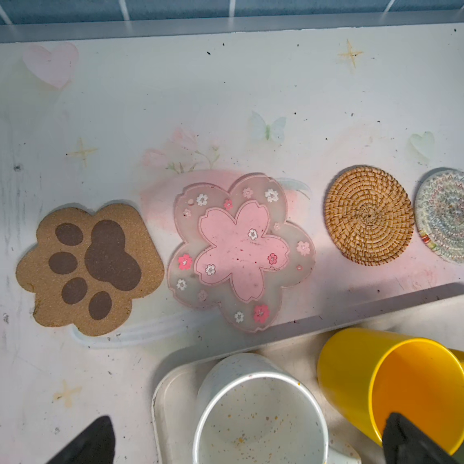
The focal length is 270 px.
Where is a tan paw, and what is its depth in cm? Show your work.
Position in the image: (90, 268)
Edge pixels: (61, 209), (115, 328)
Size in pixels = √((115 − 61)² + (328 − 209)²) = 131 px
Actual size ≈ 11.9 cm
Distance = focal length × actual size / size in pixels = 270 × 11.9 / 131 = 24.5 cm
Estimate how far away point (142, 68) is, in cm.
29.5
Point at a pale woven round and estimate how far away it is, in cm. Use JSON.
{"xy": [454, 213], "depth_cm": 32.7}
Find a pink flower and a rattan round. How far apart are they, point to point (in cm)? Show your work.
Pink flower: at (241, 250), depth ≈ 28.7 cm
Rattan round: at (368, 213), depth ≈ 31.1 cm
Offset across the image ≈ 14.8 cm
Depth offset = 31.1 − 28.7 = 2.4 cm
Total distance = √(offset across the image² + depth offset²) = √(14.8² + 2.4²) = 15.0 cm
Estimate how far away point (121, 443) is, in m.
0.25
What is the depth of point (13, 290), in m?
0.25
